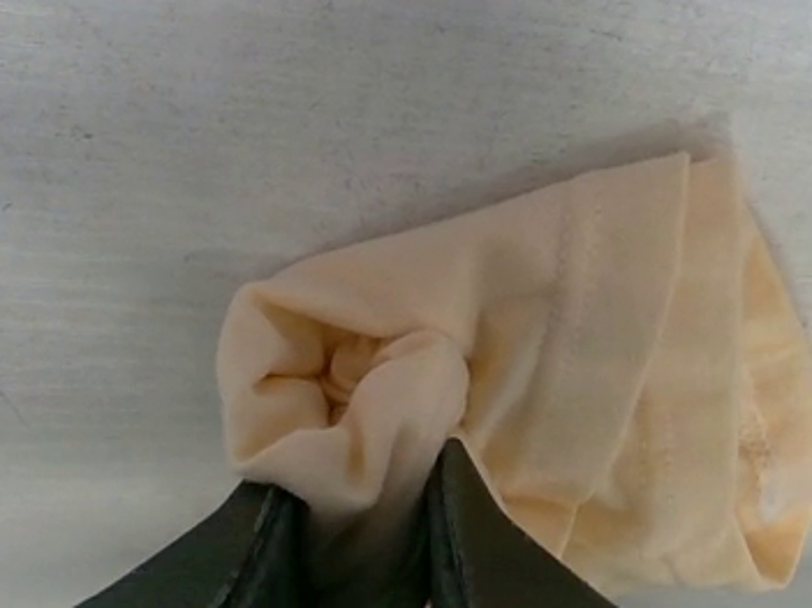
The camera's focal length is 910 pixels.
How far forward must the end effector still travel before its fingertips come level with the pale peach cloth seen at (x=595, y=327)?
approximately 0.5 inches
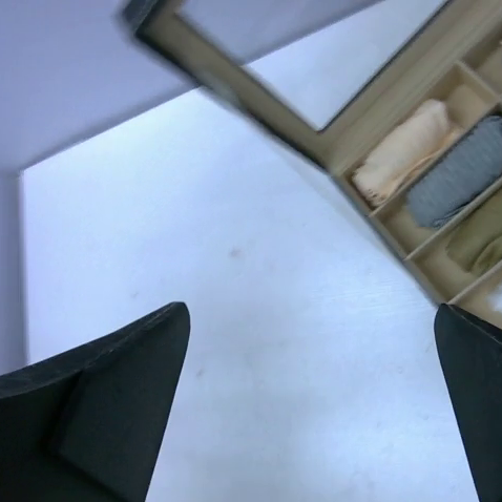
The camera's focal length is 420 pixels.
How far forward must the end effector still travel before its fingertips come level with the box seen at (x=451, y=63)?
approximately 12.3 inches
